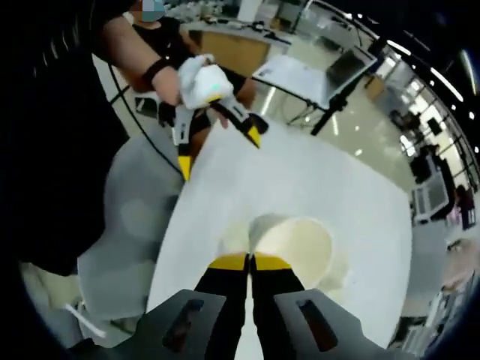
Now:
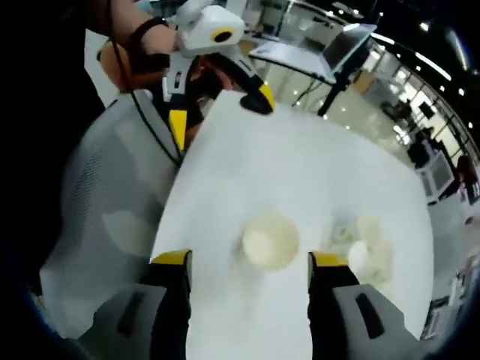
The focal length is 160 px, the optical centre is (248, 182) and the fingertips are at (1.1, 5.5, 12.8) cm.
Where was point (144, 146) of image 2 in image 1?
[156, 165]
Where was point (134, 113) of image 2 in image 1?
[147, 144]
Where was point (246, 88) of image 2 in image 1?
[239, 129]
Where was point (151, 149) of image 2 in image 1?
[161, 164]
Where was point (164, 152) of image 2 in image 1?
[171, 166]
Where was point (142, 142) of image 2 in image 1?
[154, 161]
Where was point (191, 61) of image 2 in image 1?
[193, 112]
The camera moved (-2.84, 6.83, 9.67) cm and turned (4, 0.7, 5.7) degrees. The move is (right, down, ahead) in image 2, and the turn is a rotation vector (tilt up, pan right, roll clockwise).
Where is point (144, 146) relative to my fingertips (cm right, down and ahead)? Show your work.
Match in image 1: (156, 165)
Lens distortion: too large to triangulate
Depth by eye ≈ 21.6 cm
Right of the camera ≈ -17.0 cm
Down from the camera ≈ -5.9 cm
Offset = (right, down, depth) - fingertips = (-17.0, -5.9, 21.6) - (1.1, 5.5, 12.8) = (-18.1, -11.4, 8.8) cm
Between the fingers? no
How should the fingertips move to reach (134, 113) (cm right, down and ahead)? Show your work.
Match in image 1: (147, 144)
Lens distortion: too large to triangulate
Depth by eye ≈ 18.2 cm
Right of the camera ≈ -17.4 cm
Down from the camera ≈ -10.6 cm
Offset = (right, down, depth) - fingertips = (-17.4, -10.6, 18.2) - (1.1, 5.5, 12.8) = (-18.5, -16.1, 5.4) cm
Between the fingers? no
